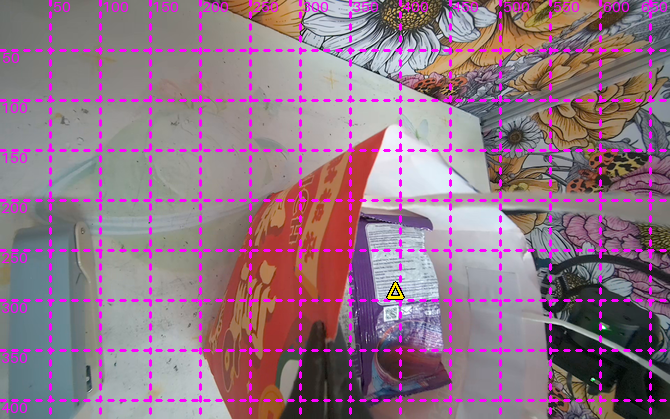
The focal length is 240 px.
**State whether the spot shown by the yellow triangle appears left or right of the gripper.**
Right

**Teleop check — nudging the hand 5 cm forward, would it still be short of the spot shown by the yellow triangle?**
Yes

